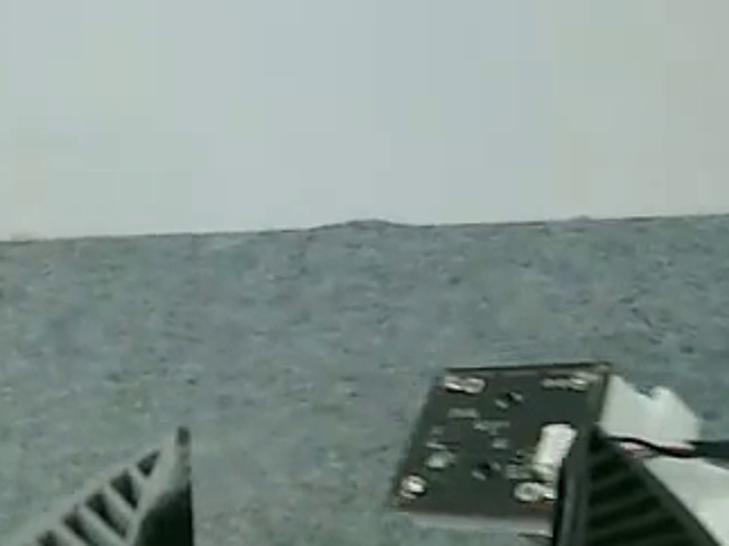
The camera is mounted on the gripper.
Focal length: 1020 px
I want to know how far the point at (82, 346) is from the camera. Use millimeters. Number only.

458

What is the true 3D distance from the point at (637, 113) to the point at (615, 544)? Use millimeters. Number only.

405

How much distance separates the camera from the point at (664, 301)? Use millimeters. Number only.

445

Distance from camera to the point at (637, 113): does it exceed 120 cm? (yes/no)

No

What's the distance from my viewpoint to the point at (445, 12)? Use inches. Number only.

18.4

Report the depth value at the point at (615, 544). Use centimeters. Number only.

10.3

